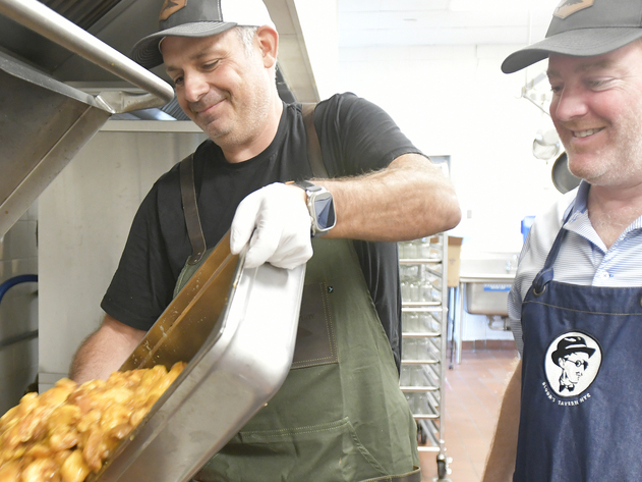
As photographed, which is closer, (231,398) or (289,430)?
(231,398)

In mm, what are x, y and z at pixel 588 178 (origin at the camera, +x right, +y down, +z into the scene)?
(534, -120, 1469)

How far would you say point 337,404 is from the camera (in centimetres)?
158

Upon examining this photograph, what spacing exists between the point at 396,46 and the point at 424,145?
1.35 meters

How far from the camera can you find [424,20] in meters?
8.33

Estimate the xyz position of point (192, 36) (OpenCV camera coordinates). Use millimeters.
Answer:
(-306, -474, 1627)

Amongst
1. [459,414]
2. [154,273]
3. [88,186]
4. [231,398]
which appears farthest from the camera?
[459,414]

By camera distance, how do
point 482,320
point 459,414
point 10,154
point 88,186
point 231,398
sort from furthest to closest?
point 482,320, point 459,414, point 88,186, point 10,154, point 231,398

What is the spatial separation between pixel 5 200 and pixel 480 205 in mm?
8516

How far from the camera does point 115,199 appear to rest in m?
2.95

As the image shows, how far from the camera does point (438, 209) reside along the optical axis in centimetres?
156

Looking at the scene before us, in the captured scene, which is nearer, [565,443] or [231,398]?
[231,398]

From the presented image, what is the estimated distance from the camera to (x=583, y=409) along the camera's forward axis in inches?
54.3

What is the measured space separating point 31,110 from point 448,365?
26.6ft

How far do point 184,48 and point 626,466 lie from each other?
4.33 ft

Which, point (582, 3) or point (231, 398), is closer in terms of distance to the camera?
point (231, 398)

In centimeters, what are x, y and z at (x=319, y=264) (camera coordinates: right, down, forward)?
(-1, 6, 168)

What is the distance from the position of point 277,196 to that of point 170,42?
0.68m

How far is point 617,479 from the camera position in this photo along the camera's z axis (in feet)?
4.31

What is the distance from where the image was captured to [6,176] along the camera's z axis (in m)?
1.44

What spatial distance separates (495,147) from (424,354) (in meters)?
5.27

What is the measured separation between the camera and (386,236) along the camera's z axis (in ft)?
4.95

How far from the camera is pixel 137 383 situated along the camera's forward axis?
4.51 ft
